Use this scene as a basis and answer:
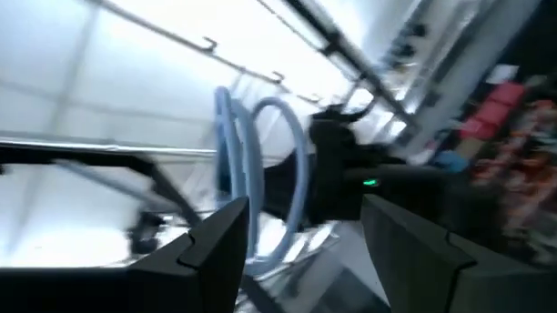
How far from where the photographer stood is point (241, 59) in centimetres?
241.3

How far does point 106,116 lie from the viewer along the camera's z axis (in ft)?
6.404

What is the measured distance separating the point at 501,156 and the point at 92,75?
2.613 meters

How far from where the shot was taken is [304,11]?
1789 mm

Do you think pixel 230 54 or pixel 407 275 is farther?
pixel 230 54

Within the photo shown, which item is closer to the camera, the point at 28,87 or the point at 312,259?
the point at 28,87

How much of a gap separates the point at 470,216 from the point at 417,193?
0.046 meters

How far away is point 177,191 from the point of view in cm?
75.6

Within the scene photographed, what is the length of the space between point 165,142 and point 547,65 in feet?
16.601

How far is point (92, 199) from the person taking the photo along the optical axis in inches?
96.66

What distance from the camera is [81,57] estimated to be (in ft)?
5.346

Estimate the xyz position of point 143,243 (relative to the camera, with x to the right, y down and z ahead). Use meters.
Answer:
(-1.314, 0.843, 2.835)

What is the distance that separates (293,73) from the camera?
2980mm

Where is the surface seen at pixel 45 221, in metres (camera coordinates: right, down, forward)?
(-1.822, 0.509, 2.270)

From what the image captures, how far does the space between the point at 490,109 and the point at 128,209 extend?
3.103 m

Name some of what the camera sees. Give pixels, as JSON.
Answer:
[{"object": "coil", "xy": [258, 155]}]

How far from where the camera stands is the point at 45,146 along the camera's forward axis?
645 mm

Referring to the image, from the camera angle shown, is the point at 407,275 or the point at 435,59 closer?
the point at 407,275
